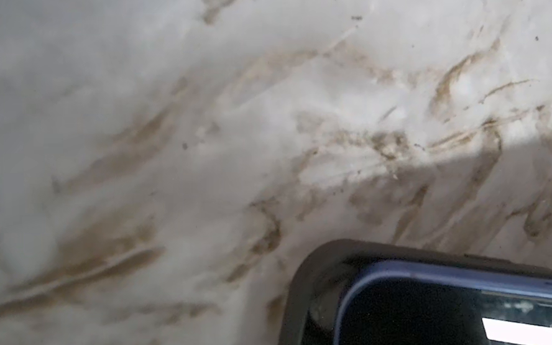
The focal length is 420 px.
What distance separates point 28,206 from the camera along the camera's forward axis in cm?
9.0

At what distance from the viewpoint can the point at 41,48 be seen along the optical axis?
90 millimetres

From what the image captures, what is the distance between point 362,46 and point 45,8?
0.212 feet

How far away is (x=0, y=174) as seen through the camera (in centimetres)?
8.9

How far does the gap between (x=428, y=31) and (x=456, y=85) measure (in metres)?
0.02

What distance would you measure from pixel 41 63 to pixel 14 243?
0.103ft

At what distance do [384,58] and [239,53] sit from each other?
0.04 m

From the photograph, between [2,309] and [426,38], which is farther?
[426,38]

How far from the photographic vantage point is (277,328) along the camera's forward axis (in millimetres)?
103

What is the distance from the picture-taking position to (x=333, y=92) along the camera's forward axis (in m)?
0.10

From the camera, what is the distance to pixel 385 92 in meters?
0.11

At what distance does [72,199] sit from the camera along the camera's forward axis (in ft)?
0.30

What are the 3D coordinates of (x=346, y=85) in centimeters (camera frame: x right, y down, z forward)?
(1.8, -2.0, 10.5)

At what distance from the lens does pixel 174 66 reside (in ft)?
0.31

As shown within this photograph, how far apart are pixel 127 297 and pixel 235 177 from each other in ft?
0.10

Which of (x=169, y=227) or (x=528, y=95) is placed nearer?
(x=169, y=227)

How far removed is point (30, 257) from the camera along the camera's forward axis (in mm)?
91

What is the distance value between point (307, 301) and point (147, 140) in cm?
4.6

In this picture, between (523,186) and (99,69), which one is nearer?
(99,69)

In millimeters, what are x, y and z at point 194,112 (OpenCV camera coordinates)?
(-16, -12, 97)

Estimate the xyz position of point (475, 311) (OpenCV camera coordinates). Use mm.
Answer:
(45, 30, 87)
